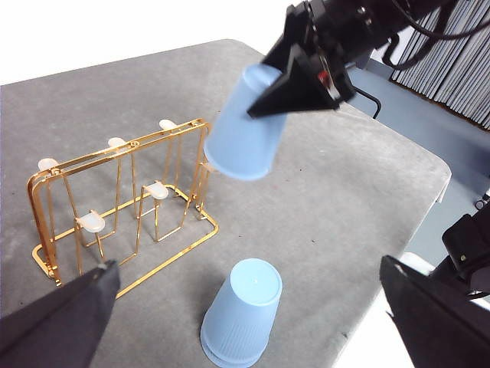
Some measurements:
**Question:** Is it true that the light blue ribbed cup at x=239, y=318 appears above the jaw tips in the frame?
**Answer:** No.

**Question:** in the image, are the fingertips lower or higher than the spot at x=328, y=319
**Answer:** In the image, the fingertips appear higher than the spot at x=328, y=319.

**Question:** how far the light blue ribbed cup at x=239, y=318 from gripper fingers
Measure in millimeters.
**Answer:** The gap is 265 mm.

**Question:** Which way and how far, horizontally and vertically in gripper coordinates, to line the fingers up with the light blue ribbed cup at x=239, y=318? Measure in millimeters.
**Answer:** Move the gripper 13 mm left and 188 mm down.

